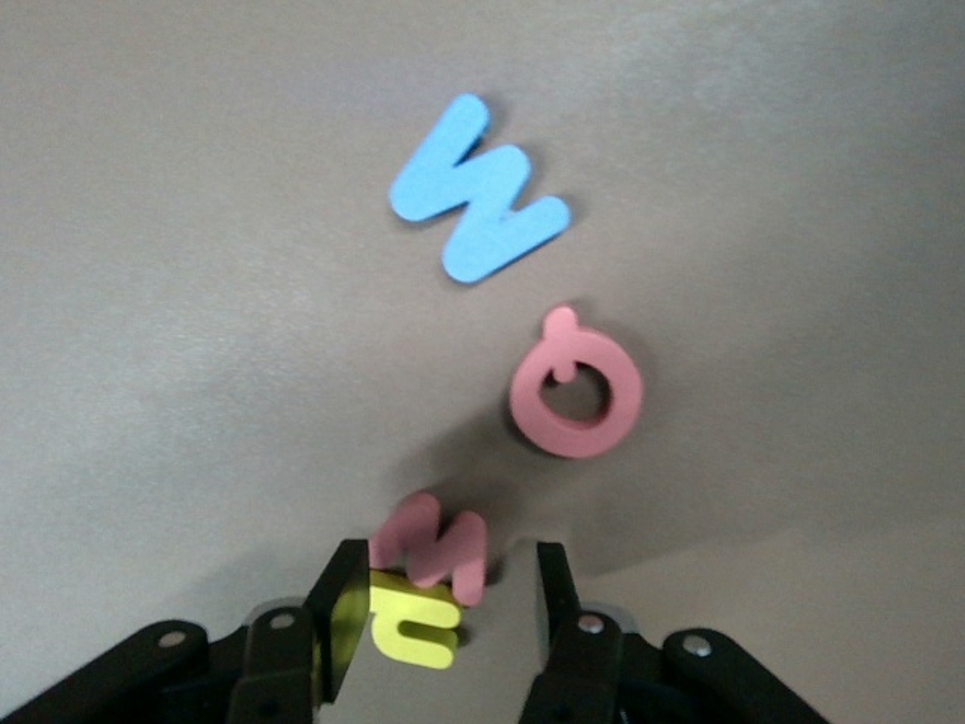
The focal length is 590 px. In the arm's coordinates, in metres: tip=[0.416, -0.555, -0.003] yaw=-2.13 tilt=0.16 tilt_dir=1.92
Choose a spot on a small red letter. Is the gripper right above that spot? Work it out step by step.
Small red letter: pixel (431, 546)
Going straight down, the gripper lands at: (450, 589)
Error right in the picture: about -0.005 m
Error up in the picture: about 0.015 m
Picture right, in the arm's axes = (cos(yaw), sin(yaw)) = (cos(-2.13), sin(-2.13)) = (-0.531, -0.848)
Picture up, in the arm's axes = (-sin(yaw), cos(yaw)) = (0.848, -0.531)
Move = error right * picture right + error up * picture up = -0.005 * (-0.531, -0.848) + 0.015 * (0.848, -0.531) = (0.015, -0.004) m
Goal = tip + move = (0.416, -0.555) + (0.015, -0.004) = (0.431, -0.559) m
Length of the move = sqrt(0.015^2 + (-0.004)^2) = 0.016 m
Lined up (within 0.02 m)? 0.016 < 0.02, so yes
